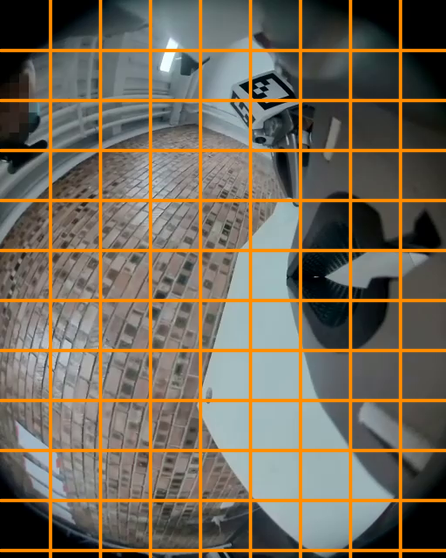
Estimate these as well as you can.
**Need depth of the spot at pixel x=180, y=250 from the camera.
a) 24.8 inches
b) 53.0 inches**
a) 24.8 inches

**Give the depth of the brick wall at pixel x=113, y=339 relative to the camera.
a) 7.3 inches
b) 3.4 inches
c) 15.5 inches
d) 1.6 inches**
c) 15.5 inches

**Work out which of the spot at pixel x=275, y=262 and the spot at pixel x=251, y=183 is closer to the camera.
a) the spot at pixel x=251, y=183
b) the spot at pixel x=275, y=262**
b) the spot at pixel x=275, y=262

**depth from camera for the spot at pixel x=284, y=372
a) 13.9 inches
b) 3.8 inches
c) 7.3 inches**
c) 7.3 inches

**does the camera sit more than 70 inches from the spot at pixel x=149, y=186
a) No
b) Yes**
a) No

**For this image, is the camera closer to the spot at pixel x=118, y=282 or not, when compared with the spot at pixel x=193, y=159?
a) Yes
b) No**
a) Yes

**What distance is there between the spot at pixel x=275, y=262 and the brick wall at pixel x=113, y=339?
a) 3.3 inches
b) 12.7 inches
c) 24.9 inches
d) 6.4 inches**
c) 24.9 inches

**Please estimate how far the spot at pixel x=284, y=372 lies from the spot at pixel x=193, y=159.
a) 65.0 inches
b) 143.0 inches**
a) 65.0 inches

